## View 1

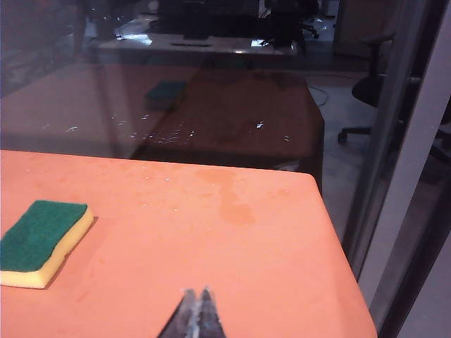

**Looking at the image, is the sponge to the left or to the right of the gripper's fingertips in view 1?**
left

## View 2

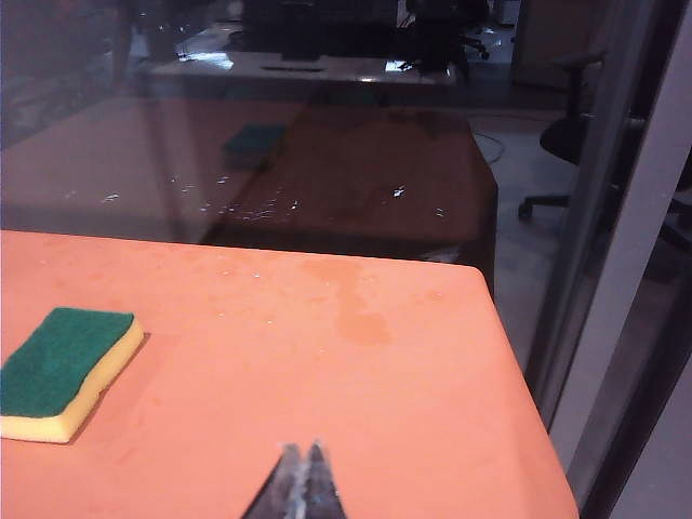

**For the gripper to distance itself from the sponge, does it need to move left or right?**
right

